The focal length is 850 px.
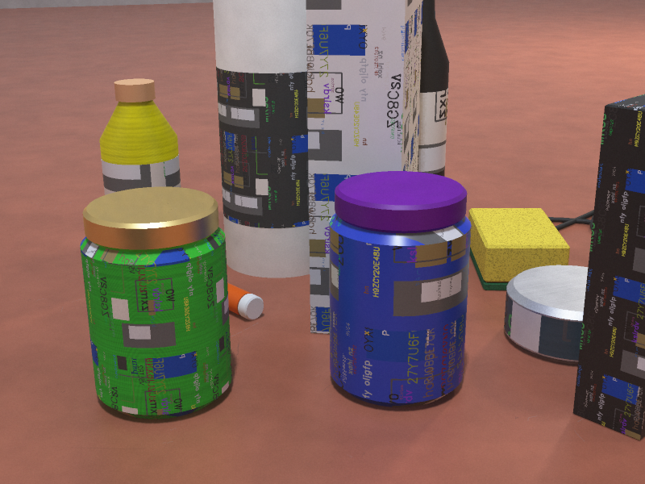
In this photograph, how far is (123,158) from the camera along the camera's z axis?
0.640 m

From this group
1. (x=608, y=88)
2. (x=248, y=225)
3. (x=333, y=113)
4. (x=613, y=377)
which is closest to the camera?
(x=613, y=377)

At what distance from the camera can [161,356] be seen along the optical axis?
1.454 feet

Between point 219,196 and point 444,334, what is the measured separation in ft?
1.465

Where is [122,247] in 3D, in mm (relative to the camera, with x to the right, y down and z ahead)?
(-100, 3, 427)

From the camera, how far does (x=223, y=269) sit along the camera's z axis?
46.1 cm

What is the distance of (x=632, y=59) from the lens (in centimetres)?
178.8

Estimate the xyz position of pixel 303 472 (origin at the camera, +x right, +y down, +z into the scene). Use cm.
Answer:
(-0.9, 11.2, 41.5)

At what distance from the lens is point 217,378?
46.8cm

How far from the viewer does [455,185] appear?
18.27 inches

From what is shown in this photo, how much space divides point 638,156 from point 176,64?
57.82 inches

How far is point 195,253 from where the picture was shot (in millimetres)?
436

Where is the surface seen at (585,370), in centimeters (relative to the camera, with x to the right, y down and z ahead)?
(13.9, 6.8, 45.0)

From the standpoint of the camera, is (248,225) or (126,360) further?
(248,225)

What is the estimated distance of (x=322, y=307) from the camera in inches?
21.75

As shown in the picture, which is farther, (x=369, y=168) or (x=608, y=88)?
(x=608, y=88)

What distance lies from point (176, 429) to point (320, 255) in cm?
14.8

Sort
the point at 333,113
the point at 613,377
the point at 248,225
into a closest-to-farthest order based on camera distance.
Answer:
the point at 613,377 → the point at 333,113 → the point at 248,225

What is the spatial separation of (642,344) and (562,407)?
0.067 m

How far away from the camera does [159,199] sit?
0.462 meters

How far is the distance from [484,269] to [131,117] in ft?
0.939

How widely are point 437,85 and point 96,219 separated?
410mm
